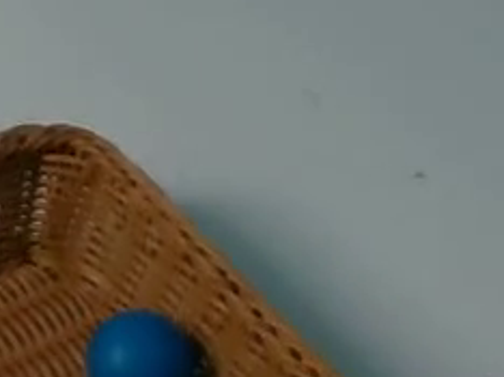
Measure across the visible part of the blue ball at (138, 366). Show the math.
Actual size: about 4.5 cm
Edges: (87, 366), (199, 366)
Size in pixels = 199 - 87 = 112 px
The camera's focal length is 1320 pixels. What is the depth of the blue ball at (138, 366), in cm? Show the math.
Depth = focal length * actual size / size in pixels = 1320 * 4.5 / 112 = 53.0 cm
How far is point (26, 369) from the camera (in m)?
0.557
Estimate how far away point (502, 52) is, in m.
0.777
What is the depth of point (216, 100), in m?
0.721
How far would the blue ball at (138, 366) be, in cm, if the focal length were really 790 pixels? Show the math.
Depth = focal length * actual size / size in pixels = 790 * 4.5 / 112 = 31.7 cm
